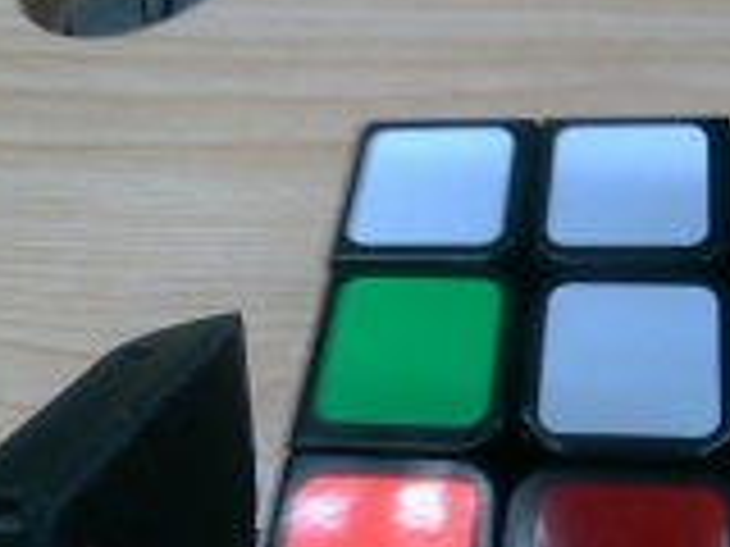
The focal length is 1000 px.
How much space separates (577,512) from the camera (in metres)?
0.07

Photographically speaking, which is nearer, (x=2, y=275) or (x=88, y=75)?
(x=2, y=275)

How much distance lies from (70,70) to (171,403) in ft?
0.48

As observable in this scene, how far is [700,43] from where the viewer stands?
0.578 ft

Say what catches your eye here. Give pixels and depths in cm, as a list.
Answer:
- cube (645, 444): 7.5 cm

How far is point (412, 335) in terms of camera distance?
7.8cm

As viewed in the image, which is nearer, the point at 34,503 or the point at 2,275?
the point at 34,503

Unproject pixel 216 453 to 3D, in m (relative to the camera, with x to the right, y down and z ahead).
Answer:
(-0.012, 0.015, 0.087)

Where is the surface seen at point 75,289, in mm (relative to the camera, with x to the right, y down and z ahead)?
(-47, 3, 176)

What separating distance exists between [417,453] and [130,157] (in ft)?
0.42

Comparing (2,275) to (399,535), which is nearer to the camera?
(399,535)

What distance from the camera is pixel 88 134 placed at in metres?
0.20

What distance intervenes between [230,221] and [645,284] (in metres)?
0.11

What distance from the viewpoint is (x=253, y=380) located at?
0.514ft

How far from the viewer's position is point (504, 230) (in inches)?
3.18

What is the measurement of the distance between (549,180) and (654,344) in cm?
1.6

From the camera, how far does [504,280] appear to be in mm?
78

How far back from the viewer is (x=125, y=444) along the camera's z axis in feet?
0.24
